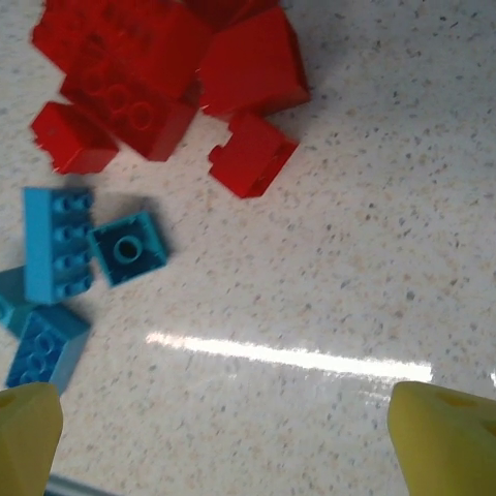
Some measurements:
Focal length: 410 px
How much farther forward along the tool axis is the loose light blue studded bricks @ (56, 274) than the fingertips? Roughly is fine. 13 cm more.
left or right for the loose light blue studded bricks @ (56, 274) Left, that's it.
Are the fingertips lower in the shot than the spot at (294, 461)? No.
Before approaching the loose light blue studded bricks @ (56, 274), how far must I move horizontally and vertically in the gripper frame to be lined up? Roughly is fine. Move 9 cm left and 4 cm down.
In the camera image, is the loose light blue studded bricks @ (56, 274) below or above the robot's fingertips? In the camera image, the loose light blue studded bricks @ (56, 274) is above the robot's fingertips.
